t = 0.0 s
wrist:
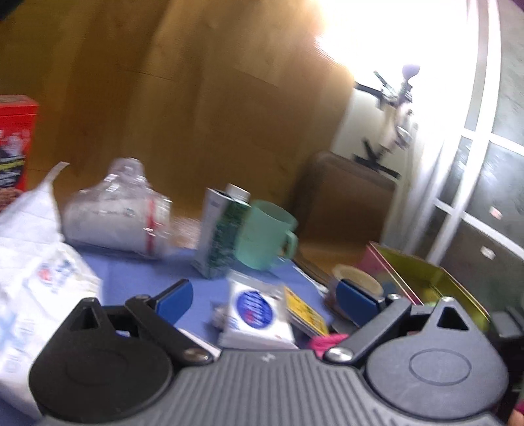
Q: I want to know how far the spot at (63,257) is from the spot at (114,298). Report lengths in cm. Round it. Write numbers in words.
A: Nine centimetres
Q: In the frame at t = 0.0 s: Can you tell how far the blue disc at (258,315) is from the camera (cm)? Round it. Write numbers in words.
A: Twenty-four centimetres
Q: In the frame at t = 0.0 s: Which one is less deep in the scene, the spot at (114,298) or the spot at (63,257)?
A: The spot at (63,257)
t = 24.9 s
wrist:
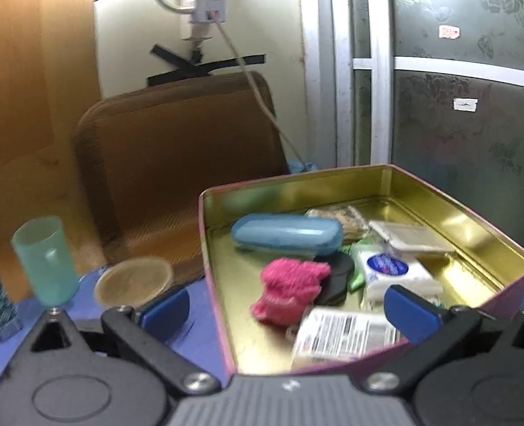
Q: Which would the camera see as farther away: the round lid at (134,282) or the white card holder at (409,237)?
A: The white card holder
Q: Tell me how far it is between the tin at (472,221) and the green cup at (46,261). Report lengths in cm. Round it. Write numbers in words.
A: Fifty-one centimetres
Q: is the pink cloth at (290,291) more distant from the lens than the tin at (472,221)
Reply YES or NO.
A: NO
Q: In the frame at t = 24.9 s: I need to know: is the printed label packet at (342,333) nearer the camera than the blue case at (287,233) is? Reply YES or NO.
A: YES
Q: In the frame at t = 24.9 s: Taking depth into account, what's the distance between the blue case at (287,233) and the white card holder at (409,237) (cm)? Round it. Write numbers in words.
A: Fourteen centimetres
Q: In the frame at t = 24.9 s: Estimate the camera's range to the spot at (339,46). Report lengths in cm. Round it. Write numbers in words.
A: Fifty-six centimetres
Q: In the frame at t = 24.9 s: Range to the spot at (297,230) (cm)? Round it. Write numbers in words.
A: Thirty-five centimetres
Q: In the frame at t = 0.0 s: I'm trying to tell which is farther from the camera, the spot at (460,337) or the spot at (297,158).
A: The spot at (297,158)
